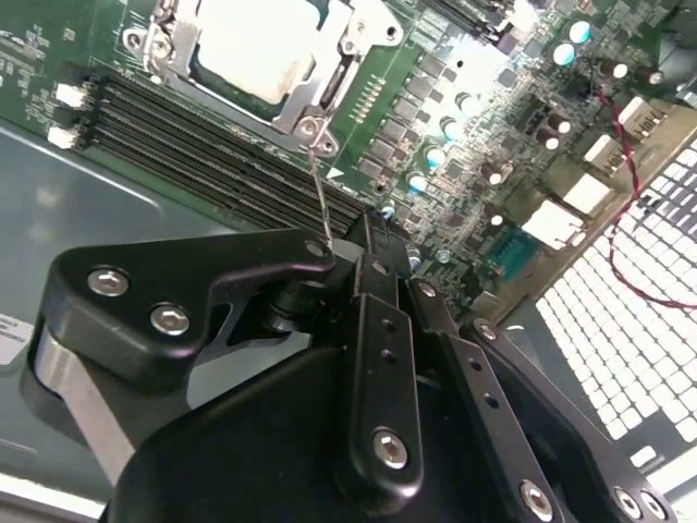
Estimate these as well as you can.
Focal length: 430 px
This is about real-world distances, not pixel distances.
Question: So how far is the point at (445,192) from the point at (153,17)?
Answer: Approx. 6 inches.

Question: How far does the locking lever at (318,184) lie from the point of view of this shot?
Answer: Approx. 8 inches.

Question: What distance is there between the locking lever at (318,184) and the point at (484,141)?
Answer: Approx. 3 inches.

